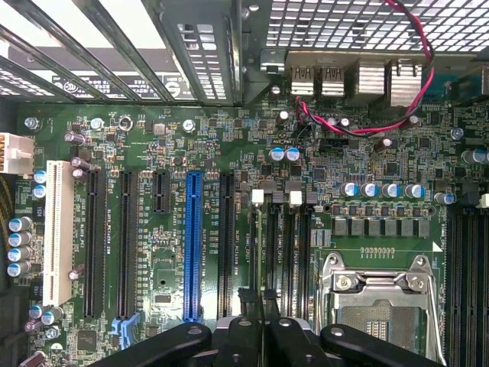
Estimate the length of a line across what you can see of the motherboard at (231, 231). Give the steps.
Actual span ≈ 26.5 cm
Opposite edges: (28, 235), (446, 227)
Apparent span = sqrt((446 - 28)^2 + (235 - 227)^2) = 418 px
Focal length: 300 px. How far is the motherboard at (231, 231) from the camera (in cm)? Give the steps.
Distance = focal length * actual span / apparent span = 300 * 26.5 / 418 = 19.0 cm
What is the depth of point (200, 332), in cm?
9.1
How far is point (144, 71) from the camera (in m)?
0.140
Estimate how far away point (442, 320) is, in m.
0.188
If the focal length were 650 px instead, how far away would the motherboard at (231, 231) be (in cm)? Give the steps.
Distance = focal length * actual span / apparent span = 650 * 26.5 / 418 = 41.2 cm
